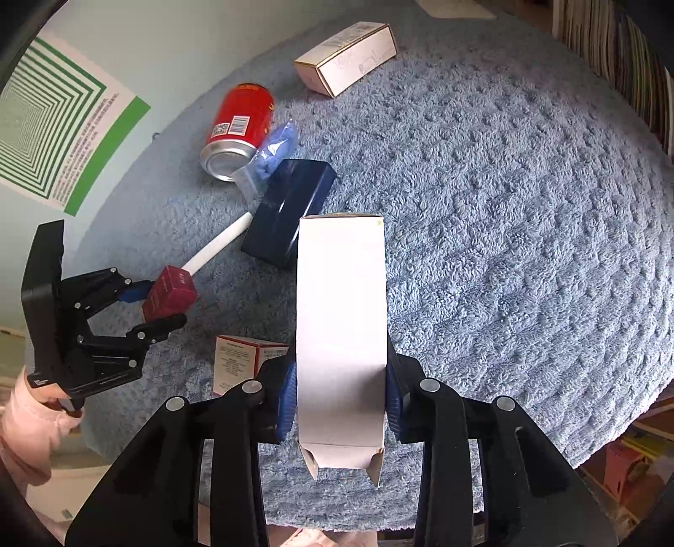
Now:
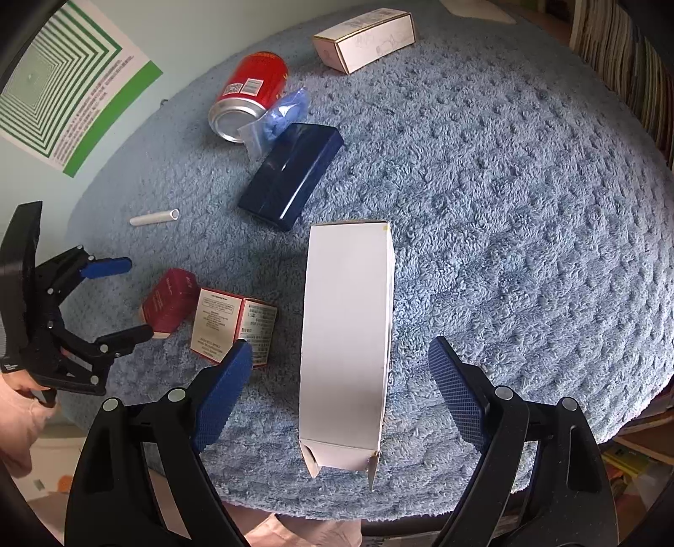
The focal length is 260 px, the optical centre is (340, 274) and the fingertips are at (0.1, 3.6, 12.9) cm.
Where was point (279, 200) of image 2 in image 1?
[280, 239]
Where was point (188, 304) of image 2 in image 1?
[205, 347]
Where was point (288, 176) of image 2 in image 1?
[287, 216]
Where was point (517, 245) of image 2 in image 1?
[515, 267]
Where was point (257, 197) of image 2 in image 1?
[259, 238]
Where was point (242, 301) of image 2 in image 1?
[257, 349]
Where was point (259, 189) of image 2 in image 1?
[261, 229]
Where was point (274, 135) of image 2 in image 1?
[267, 173]
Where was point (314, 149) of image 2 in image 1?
[309, 187]
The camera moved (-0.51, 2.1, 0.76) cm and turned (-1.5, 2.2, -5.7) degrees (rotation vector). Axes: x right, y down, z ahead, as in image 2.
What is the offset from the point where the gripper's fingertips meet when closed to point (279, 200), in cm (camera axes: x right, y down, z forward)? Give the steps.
Same point in image 1: (280, 239)
Lens distortion: too large to triangulate
Estimated depth ~ 17.9 cm
Right of the camera ~ -4.5 cm
Down from the camera ~ -5.4 cm
From the fingertips = (right, down, depth) - fingertips = (-4.5, -5.4, 17.9) - (0.1, 3.6, 12.9) = (-4.6, -9.0, 5.0) cm
If I closed now, would that point be between the fingertips? no
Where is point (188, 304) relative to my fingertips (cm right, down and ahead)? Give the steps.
Same point in image 1: (205, 347)
Lens distortion: too large to triangulate
Estimated depth ~ 19.1 cm
Right of the camera ~ -12.9 cm
Down from the camera ~ 2.6 cm
From the fingertips = (right, down, depth) - fingertips = (-12.9, 2.6, 19.1) - (0.1, 3.6, 12.9) = (-13.0, -1.0, 6.2) cm
If I closed now, would that point be between the fingertips? no
